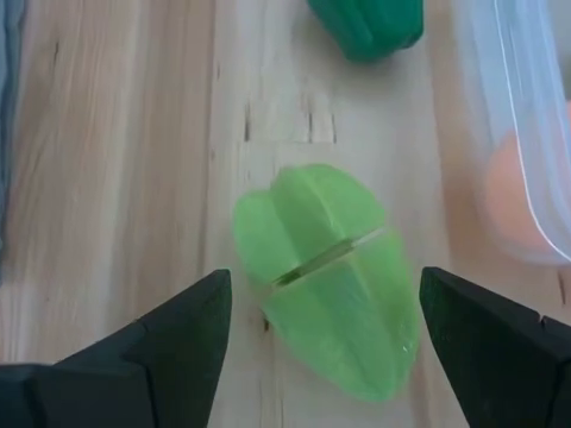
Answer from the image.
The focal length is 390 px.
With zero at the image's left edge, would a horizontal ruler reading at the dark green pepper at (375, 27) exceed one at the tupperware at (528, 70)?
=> no
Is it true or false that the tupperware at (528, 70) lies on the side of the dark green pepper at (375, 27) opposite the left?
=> true
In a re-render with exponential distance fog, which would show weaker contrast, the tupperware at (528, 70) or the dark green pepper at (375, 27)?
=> the dark green pepper
